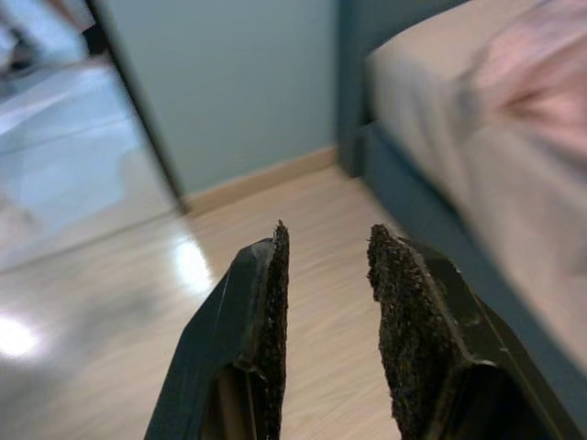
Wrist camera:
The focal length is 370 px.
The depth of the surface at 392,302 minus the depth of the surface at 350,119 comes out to -79cm.
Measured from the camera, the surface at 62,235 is 100cm away.
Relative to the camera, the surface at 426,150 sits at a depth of 65cm.
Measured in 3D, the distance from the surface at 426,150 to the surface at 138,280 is 70cm.
